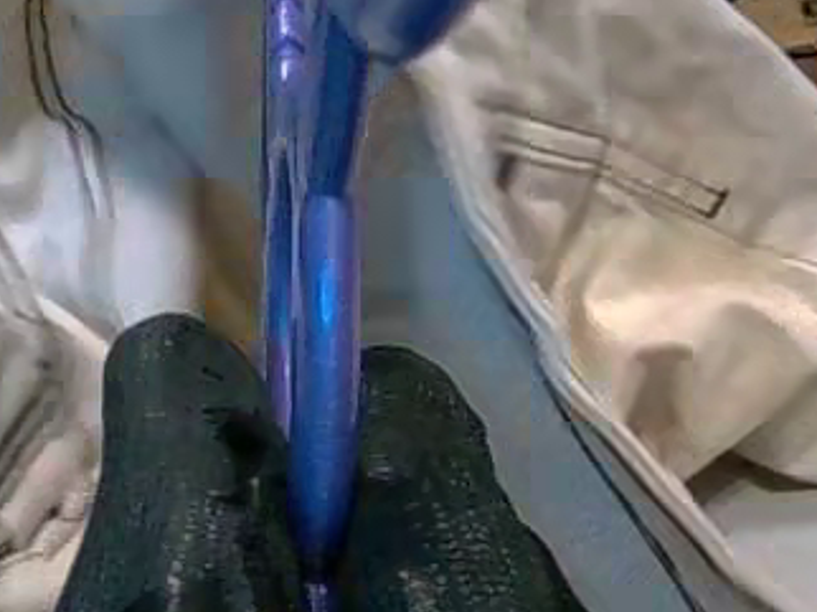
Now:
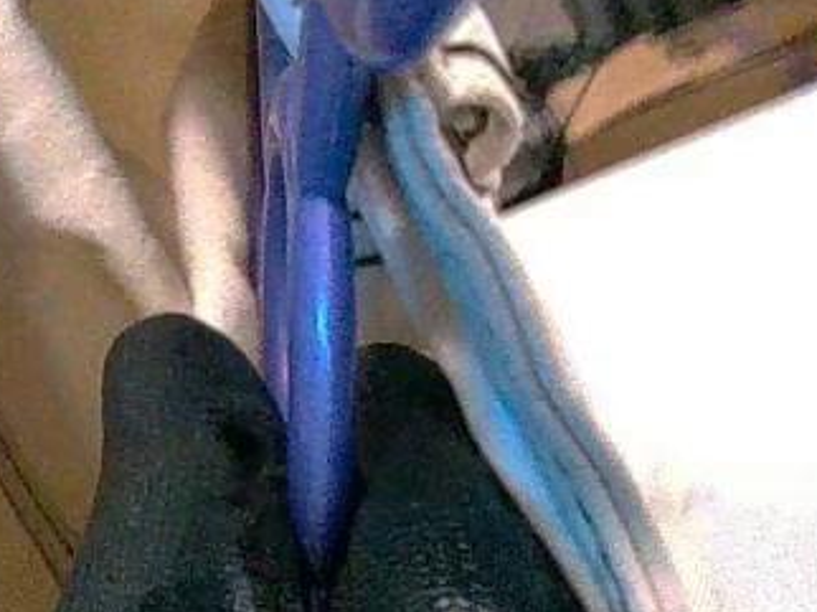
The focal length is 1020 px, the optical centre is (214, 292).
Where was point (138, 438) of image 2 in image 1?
on the gripper
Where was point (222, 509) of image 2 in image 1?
on the gripper
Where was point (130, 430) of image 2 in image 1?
on the gripper
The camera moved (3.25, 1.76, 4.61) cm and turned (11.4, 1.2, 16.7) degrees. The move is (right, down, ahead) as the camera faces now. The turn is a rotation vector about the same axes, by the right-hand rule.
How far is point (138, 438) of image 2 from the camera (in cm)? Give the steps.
Same point in image 1: it moves with the camera, so can't triangulate
Estimated depth ≈ 7.7 cm
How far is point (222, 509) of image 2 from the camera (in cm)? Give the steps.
Same point in image 1: it moves with the camera, so can't triangulate
Estimated depth ≈ 6.8 cm
